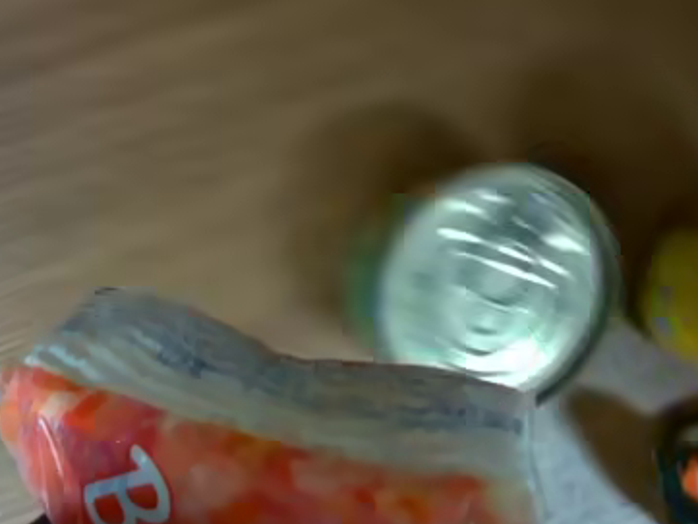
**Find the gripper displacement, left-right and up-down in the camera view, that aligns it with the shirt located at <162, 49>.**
not visible

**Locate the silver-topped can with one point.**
<494, 279>

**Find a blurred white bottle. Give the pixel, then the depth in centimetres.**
can't see any blurred white bottle

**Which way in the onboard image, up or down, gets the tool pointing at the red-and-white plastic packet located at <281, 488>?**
up

